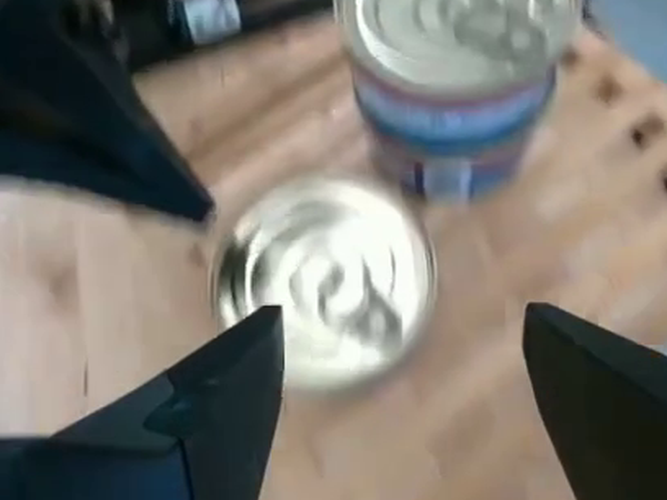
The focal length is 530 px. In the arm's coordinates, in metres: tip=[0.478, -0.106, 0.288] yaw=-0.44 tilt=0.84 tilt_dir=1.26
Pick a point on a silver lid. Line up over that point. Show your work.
Silver lid: at (326, 254)
Spot straight below the gripper: (425, 464)
Offset right in the picture ≈ -0.030 m
Offset up in the picture ≈ 0.056 m
Picture right, in the arm's axes = (cos(yaw), sin(yaw)) = (cos(-0.44), sin(-0.44)) = (0.905, -0.426)
Picture up, in the arm's axes = (-sin(yaw), cos(yaw)) = (0.426, 0.905)
Move = offset right × picture right + offset up × picture up = -0.030 × (0.905, -0.426) + 0.056 × (0.426, 0.905) = (-0.003, 0.063) m
Goal = tip + move = (0.478, -0.106) + (-0.003, 0.063) = (0.475, -0.043) m
Distance to move = √((-0.003)² + 0.063²) = 0.063 m
Lined up before moving (within 0.02 m)? 0.063 ≥ 0.02, so no
